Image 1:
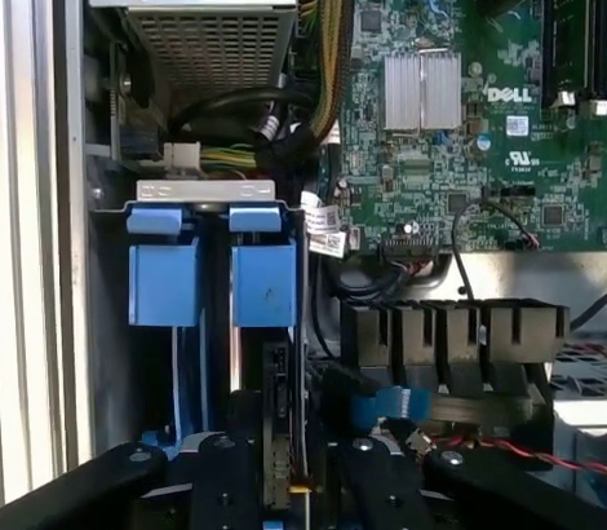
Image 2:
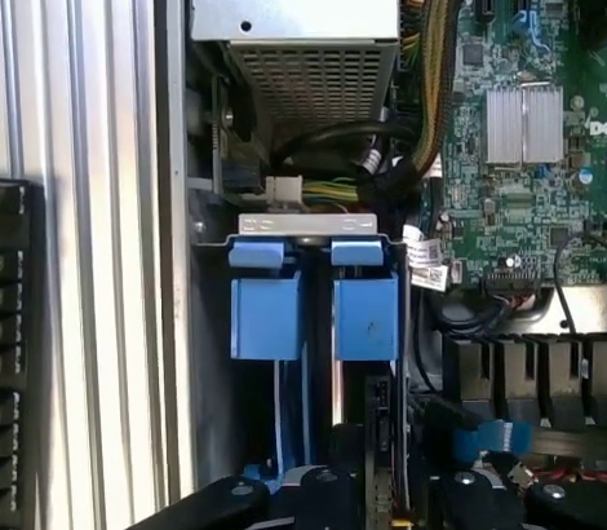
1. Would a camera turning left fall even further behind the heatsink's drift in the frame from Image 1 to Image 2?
yes
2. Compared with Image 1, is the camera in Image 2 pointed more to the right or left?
left
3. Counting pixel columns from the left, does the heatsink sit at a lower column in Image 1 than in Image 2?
yes
